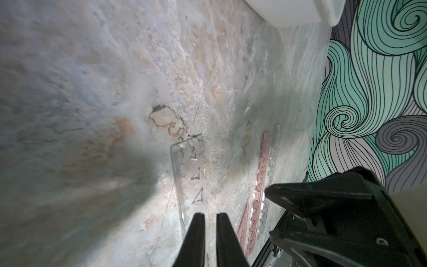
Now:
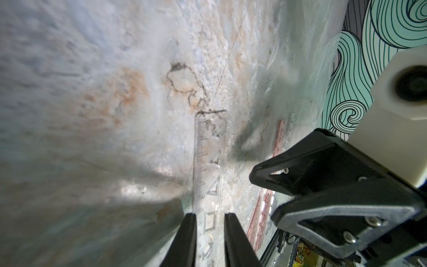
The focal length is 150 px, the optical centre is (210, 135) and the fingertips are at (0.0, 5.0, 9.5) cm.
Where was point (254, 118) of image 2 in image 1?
[234, 136]
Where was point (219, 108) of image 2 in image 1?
[198, 132]
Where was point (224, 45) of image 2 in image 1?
[199, 83]
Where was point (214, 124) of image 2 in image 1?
[193, 146]
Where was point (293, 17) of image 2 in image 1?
[269, 44]
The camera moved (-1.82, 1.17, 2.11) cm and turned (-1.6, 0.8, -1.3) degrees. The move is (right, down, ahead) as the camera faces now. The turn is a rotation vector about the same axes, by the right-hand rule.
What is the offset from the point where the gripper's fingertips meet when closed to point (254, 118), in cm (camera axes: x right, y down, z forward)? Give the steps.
Same point in image 1: (234, 136)
Lens distortion: small
With the camera's turn undone = (234, 136) rotated by (1.6, -0.8, 1.3) degrees = (232, 132)
Parallax in x = 232 − 254 = -22 px
Pixels from centre = 232 − 210 = 22 px
Depth = (focal length × move right − pixels from centre × move ahead) / parallax = (150 × (-1.82) − 22 × 2.11) / (-22) = (-273 − 46.42) / (-22) = -319.42 / (-22) = 14.5 cm
Right of the camera ≈ 4.3 cm
Down from the camera ≈ -1.5 cm
Offset = (right, down, depth) − fingertips = (4.3, -1.5, 14.5) − (0.0, 5.0, 9.5) = (4.3, -6.5, 5.0) cm
Is that point where the fingertips would close? no
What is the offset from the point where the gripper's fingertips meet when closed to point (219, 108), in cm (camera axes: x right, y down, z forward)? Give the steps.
Same point in image 1: (198, 132)
Lens distortion: small
With the camera's turn undone = (198, 132) rotated by (1.6, -0.8, 1.3) degrees = (196, 128)
Parallax in x = 196 − 219 = -23 px
Pixels from centre = 196 − 210 = -14 px
Depth = (focal length × move right − pixels from centre × move ahead) / parallax = (150 × (-1.82) − (-14) × 2.11) / (-23) = (-273 − (-29.54)) / (-23) = -243.46 / (-23) = 10.6 cm
Right of the camera = (x − centre x) × depth / focal length = (219 − 210) × 10.6 / 150 = 0.6 cm
Down from the camera = (y − centre y) × depth / focal length = (108 − 135) × 10.6 / 150 = -1.9 cm
Offset = (right, down, depth) − fingertips = (0.6, -1.9, 10.6) − (0.0, 5.0, 9.5) = (0.6, -6.9, 1.1) cm
Is that point where the fingertips would close? no
